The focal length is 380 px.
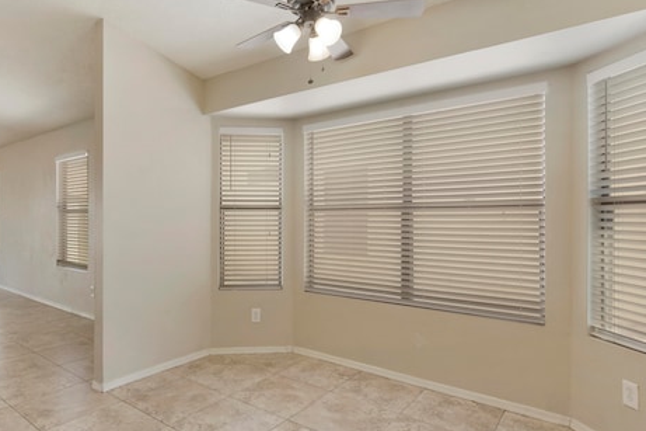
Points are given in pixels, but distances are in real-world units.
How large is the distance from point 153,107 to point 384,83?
194 centimetres

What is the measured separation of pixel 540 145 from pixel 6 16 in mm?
4052

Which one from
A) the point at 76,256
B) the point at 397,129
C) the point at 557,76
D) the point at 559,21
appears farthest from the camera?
the point at 76,256

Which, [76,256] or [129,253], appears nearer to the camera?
[129,253]

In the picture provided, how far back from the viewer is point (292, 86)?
3.15 meters

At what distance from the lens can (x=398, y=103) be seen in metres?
3.31

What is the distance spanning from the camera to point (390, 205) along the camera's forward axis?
335 centimetres

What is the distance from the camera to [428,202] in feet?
10.5

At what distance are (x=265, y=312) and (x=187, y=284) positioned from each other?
32.8 inches

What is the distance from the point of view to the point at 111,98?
282 cm

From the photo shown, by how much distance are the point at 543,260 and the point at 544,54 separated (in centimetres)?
133

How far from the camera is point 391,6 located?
76.4 inches

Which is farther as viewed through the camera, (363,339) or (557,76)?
(363,339)

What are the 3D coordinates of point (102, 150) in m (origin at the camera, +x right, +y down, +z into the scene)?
(-1.70, -0.49, 2.74)

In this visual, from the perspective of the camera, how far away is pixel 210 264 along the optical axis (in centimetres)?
369

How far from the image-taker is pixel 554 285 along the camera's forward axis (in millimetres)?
2758

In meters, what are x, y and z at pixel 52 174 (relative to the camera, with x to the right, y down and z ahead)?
(-4.15, -0.62, 5.33)

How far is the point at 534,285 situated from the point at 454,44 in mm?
1710

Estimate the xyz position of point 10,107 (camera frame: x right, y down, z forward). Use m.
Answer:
(-4.07, -1.40, 4.49)

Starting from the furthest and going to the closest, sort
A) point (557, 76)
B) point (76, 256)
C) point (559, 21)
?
point (76, 256) → point (557, 76) → point (559, 21)

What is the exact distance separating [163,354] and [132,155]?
1762 millimetres

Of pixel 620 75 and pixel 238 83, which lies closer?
pixel 620 75

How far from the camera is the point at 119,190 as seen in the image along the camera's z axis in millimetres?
2870
